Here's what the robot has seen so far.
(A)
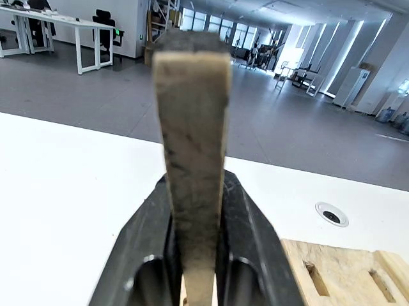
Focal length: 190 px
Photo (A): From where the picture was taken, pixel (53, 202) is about 26.2 centimetres away.
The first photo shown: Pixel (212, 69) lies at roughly 3.8 centimetres from the camera.
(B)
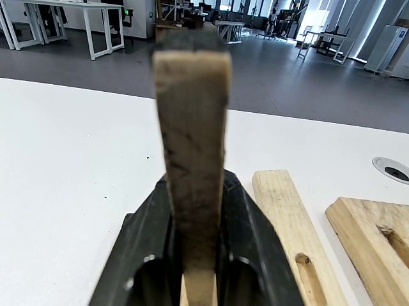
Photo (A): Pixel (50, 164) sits 31.8 centimetres from the camera.
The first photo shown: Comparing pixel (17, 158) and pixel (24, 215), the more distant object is pixel (17, 158).
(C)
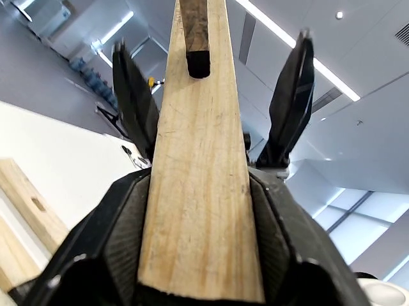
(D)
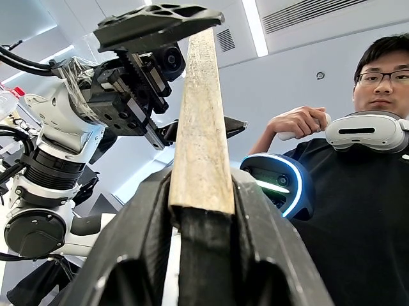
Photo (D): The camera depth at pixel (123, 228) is 5.6 centimetres.
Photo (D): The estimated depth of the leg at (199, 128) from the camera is 8.9 centimetres.
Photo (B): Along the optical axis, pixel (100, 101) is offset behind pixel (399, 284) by 20.1 centimetres.
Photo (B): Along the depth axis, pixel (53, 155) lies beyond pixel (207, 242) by 14.6 centimetres.
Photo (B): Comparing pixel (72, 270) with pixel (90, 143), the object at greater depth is pixel (90, 143).
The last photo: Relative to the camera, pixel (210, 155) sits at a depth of 7.9 centimetres.
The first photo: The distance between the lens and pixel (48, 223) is 23.6 centimetres.
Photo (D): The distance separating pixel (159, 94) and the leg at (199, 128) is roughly 13.6 centimetres.
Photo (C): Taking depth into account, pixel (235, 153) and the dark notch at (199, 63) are 5.4 centimetres apart.
